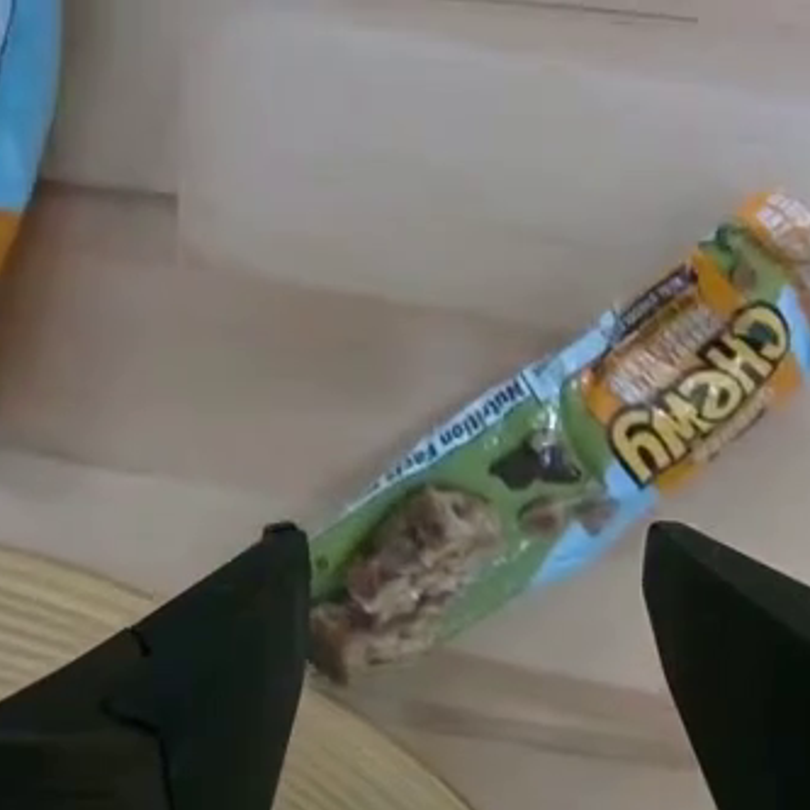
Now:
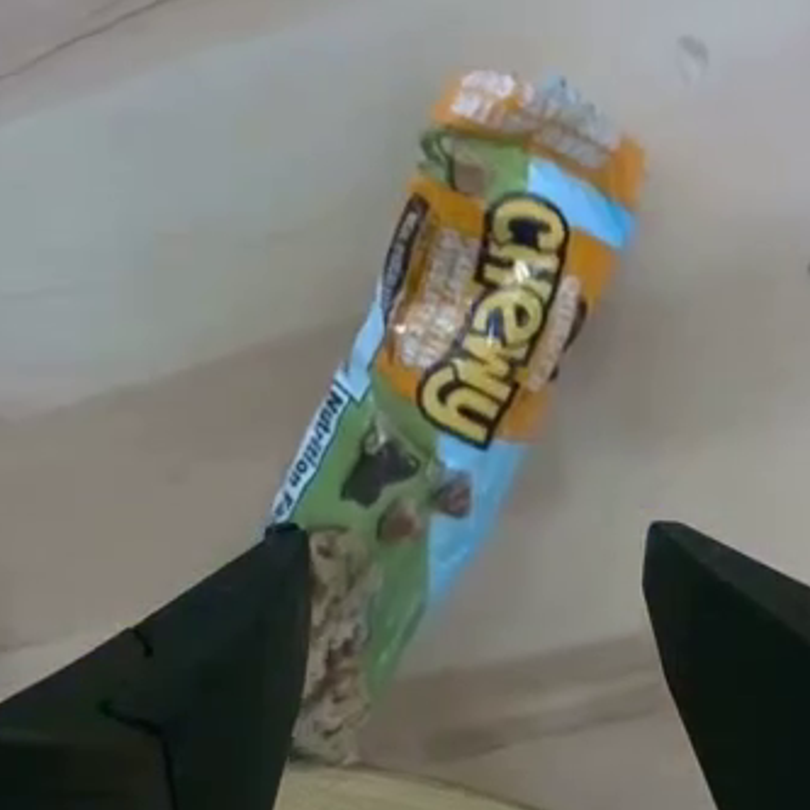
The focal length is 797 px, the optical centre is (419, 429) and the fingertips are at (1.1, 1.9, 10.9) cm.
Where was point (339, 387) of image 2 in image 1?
[524, 382]
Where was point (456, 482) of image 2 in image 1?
[605, 504]
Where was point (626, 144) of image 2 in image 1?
out of view
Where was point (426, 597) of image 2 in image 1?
[526, 585]
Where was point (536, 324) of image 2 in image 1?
[728, 411]
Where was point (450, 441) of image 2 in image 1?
[618, 470]
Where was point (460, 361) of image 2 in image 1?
[659, 411]
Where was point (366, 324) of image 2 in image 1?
[579, 343]
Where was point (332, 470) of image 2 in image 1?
[487, 446]
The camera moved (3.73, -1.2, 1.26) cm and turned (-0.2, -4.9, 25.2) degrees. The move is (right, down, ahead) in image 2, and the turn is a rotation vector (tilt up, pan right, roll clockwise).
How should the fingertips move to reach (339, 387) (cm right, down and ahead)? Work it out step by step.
Match in image 1: (524, 382)
Lens distortion: small
With the camera's turn undone = (524, 382) rotated by (0.2, 4.9, -25.2) degrees = (561, 323)
Parallax in x = 561 - 339 = 222 px
Pixels from centre = 561 - 419 = 142 px
Depth = (focal length * move right - pixels from centre * move ahead) / parallax = (797 * 3.73 - 142 * 1.26) / 222 = (2972.81 - 178.92) / 222 = 2793.89 / 222 = 12.6 cm
Right of the camera = (x - centre x) * depth / focal length = (339 - 419) * 12.6 / 797 = -1.3 cm
Down from the camera = (y - centre y) * depth / focal length = (387 - 429) * 12.6 / 797 = -0.7 cm
Offset = (right, down, depth) - fingertips = (-1.3, -0.7, 12.6) - (1.1, 1.9, 10.9) = (-2.4, -2.6, 1.7) cm
If I closed now, would that point be between the fingertips? no
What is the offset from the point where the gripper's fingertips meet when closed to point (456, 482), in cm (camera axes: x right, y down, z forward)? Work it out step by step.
Match in image 1: (605, 504)
Lens distortion: small
With the camera's turn undone = (605, 504) rotated by (0.2, 4.9, -25.2) degrees = (690, 400)
Parallax in x = 690 - 456 = 234 px
Pixels from centre = 690 - 419 = 271 px
Depth = (focal length * move right - pixels from centre * move ahead) / parallax = (797 * 3.73 - 271 * 1.26) / 234 = (2972.81 - 341.46) / 234 = 2631.35 / 234 = 11.2 cm
Right of the camera = (x - centre x) * depth / focal length = (456 - 419) * 11.2 / 797 = 0.5 cm
Down from the camera = (y - centre y) * depth / focal length = (482 - 429) * 11.2 / 797 = 0.7 cm
Offset = (right, down, depth) - fingertips = (0.5, 0.7, 11.2) - (1.1, 1.9, 10.9) = (-0.6, -1.2, 0.3) cm
If I closed now, would that point be between the fingertips? maybe
